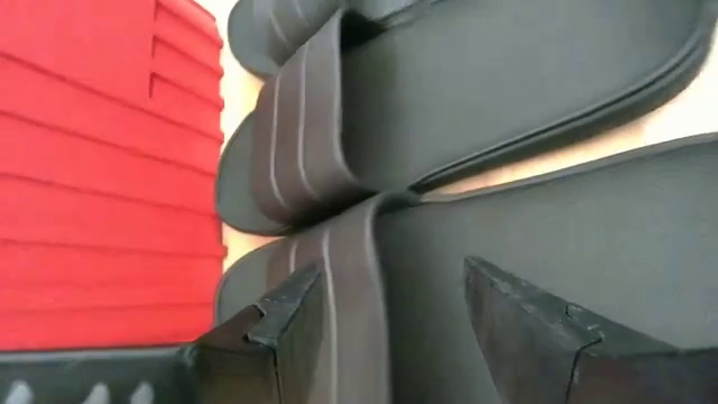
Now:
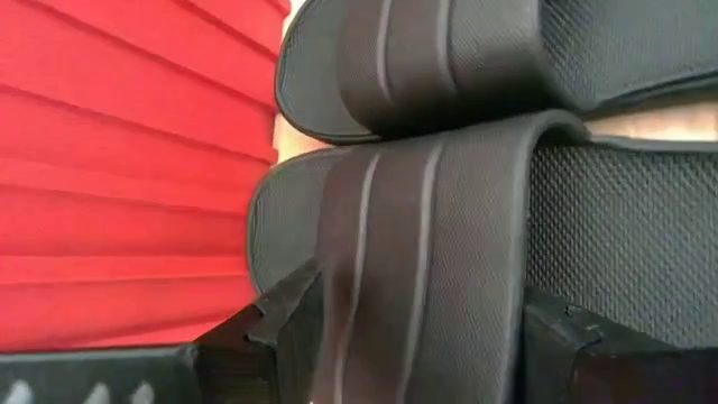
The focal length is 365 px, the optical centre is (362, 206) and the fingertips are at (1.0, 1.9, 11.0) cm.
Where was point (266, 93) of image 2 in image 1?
[211, 207]
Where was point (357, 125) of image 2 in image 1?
[273, 221]
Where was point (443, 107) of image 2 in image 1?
[315, 203]
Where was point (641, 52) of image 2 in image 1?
[424, 156]
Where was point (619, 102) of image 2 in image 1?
[420, 184]
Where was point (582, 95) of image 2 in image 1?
[396, 185]
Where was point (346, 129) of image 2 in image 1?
[269, 225]
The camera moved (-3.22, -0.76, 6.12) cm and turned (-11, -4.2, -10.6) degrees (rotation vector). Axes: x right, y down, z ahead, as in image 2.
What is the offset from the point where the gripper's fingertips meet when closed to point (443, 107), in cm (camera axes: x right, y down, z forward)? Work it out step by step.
In image 1: (315, 203)
Lens distortion: small
Corrected for the turn = (315, 203) rotated by (11, 4.2, 10.6) degrees = (349, 126)
Shift in x = 349 - 443 = -94 px
Pixels from centre = 349 - 362 = -13 px
Depth = (focal length · move right - pixels from centre · move ahead) / shift = (365 · (-3.22) - (-13) · 6.12) / (-94) = (-1175.3 - (-79.56)) / (-94) = -1095.74 / (-94) = 11.7 cm
Right of the camera = (x - centre x) · depth / focal length = (443 - 362) · 11.7 / 365 = 2.6 cm
Down from the camera = (y - centre y) · depth / focal length = (107 - 206) · 11.7 / 365 = -3.2 cm
Offset = (right, down, depth) - fingertips = (2.6, -3.2, 11.7) - (1.0, 1.9, 11.0) = (1.6, -5.1, 0.7) cm
Between the fingers? no
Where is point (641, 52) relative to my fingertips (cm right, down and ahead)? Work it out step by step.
In image 1: (424, 156)
Lens distortion: small
Corrected for the turn = (424, 156) rotated by (11, 4.2, 10.6) degrees = (471, 97)
Shift in x = 471 - 641 = -170 px
Pixels from centre = 471 - 362 = 109 px
Depth = (focal length · move right - pixels from centre · move ahead) / shift = (365 · (-3.22) - 109 · 6.12) / (-170) = (-1175.3 - 667.08) / (-170) = -1842.38 / (-170) = 10.8 cm
Right of the camera ≈ 8.4 cm
Down from the camera ≈ -4.7 cm
Offset = (right, down, depth) - fingertips = (8.4, -4.7, 10.8) - (1.0, 1.9, 11.0) = (7.4, -6.6, -0.2) cm
Between the fingers? no
